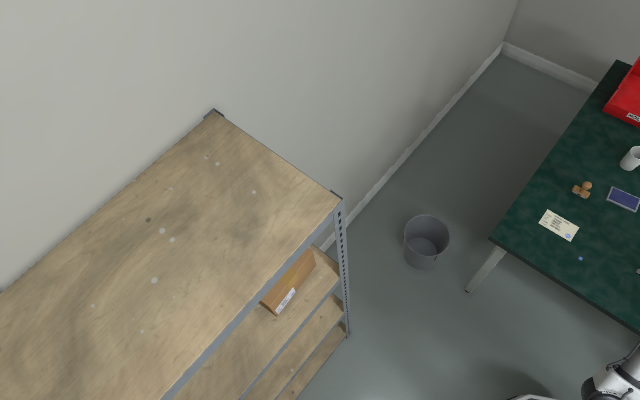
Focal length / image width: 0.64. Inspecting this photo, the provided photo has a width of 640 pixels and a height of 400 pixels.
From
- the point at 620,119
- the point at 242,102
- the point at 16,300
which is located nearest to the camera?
the point at 16,300

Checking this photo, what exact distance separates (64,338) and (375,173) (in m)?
1.844

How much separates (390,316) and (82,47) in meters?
1.926

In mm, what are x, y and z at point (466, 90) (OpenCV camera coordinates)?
(1039, -776, 2921)

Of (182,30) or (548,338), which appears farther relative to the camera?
(548,338)

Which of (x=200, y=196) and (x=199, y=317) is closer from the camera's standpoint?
(x=199, y=317)

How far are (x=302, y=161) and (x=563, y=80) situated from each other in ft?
7.570

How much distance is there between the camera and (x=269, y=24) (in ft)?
3.362

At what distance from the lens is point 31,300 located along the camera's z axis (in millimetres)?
830

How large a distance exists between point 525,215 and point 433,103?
1110mm

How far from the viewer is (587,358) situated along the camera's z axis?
6.726 feet

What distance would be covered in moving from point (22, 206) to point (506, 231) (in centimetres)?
152.8

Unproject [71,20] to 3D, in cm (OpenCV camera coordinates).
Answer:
(-40.2, -29.0, 66.6)

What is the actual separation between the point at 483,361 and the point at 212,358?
148.3cm

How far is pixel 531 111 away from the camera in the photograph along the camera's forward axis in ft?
9.163

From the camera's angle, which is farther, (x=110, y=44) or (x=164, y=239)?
(x=164, y=239)

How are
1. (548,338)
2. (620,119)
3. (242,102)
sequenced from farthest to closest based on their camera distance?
1. (548,338)
2. (620,119)
3. (242,102)

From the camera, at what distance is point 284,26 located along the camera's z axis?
107.2 cm

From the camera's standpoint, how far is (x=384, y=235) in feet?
8.027

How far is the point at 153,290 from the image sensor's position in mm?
820

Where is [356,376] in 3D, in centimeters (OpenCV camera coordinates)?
(18.5, 89.7, 209.3)

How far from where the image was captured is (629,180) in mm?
1660

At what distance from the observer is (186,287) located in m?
0.818
